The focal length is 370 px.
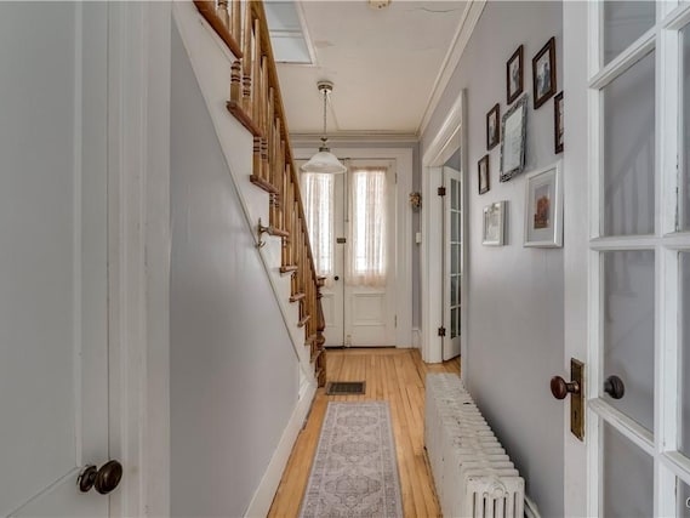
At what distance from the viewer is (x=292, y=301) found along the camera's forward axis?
222 centimetres

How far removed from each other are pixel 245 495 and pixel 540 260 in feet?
4.65

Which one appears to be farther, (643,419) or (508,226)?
(508,226)

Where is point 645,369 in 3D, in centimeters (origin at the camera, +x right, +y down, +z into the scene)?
(54, 20, 66)

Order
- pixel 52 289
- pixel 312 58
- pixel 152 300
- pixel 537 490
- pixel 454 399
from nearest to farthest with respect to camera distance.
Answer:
pixel 52 289
pixel 152 300
pixel 537 490
pixel 454 399
pixel 312 58

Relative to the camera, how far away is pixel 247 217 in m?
1.45

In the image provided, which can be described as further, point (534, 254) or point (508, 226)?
point (508, 226)

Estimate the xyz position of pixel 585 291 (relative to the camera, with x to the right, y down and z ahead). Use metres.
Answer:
(0.50, 0.07, 0.77)

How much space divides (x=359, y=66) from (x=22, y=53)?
8.92 ft

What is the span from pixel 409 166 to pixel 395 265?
1.22 meters

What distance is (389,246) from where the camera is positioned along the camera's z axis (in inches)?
181

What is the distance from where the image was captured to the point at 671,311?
577mm

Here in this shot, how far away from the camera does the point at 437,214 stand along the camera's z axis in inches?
161

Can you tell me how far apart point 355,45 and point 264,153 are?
4.81 feet

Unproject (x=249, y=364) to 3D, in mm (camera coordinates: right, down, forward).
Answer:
(-383, 422, 1476)

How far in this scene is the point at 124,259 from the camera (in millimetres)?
698

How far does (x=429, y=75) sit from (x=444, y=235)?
5.57 feet

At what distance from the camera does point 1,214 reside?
0.51m

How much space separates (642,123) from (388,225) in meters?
3.92

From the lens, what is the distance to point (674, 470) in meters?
0.55

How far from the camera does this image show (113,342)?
0.68m

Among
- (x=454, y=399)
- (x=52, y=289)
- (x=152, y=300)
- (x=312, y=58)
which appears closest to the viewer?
(x=52, y=289)

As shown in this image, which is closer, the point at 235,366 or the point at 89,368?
the point at 89,368
